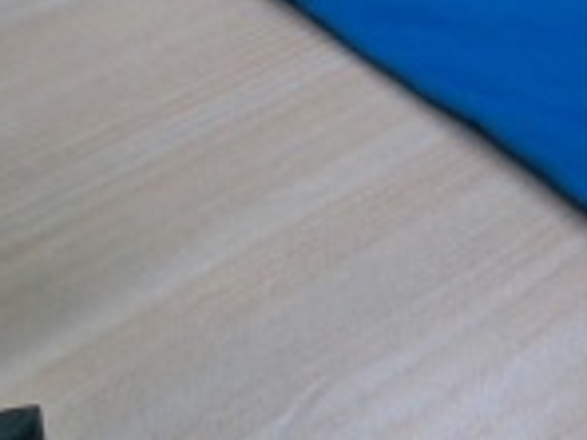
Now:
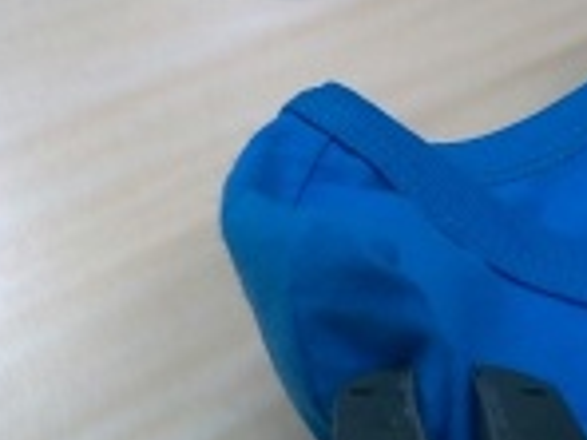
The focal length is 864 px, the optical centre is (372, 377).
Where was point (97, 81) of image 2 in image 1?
out of view
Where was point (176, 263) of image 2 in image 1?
out of view
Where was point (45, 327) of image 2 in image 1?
out of view
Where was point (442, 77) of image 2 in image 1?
out of view
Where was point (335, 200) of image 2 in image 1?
out of view
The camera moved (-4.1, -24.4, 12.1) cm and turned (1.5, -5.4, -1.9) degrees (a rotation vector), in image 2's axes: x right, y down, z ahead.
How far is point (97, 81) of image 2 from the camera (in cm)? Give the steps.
Match in image 1: out of view, so can't triangulate
Depth by eye ≈ 25.0 cm
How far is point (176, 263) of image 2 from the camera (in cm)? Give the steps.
Match in image 1: out of view, so can't triangulate
Depth by eye ≈ 20.7 cm
